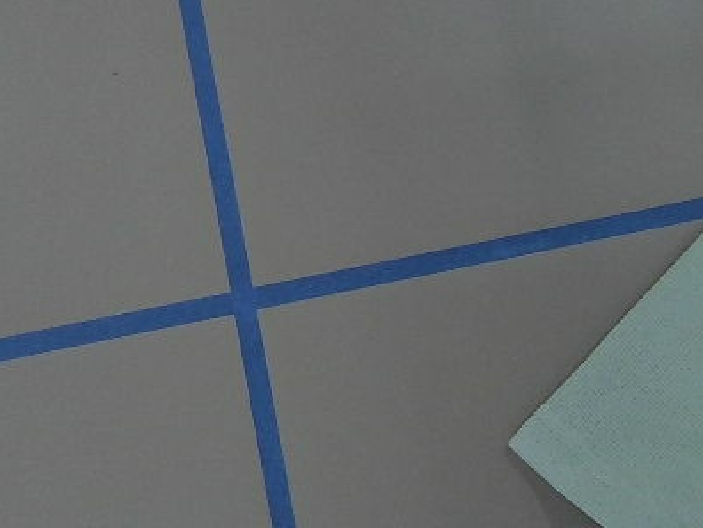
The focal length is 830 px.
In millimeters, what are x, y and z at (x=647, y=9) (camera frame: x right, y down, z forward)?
(144, -124, 393)

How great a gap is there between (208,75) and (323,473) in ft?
0.613

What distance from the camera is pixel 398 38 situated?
0.386 meters

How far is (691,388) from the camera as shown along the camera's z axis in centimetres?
37.5

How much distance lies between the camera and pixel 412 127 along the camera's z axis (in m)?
0.382

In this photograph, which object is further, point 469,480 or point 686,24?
point 686,24

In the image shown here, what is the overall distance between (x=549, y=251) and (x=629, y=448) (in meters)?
0.094

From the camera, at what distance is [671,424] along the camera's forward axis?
373 millimetres

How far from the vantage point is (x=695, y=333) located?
0.377m

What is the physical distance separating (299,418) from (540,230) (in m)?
0.139

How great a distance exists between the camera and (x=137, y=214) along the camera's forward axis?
14.66 inches

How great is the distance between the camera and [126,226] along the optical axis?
0.372m

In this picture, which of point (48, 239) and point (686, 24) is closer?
point (48, 239)

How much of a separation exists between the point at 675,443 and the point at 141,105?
0.286 meters

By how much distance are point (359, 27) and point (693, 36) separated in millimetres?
163

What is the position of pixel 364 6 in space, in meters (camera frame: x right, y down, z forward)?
(0.006, -0.122, 0.387)

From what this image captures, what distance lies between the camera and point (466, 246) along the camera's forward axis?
37.8 centimetres

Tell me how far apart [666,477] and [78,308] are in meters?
0.269

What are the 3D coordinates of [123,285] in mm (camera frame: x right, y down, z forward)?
(-101, 9, 369)

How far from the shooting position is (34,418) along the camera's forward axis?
1.188 ft
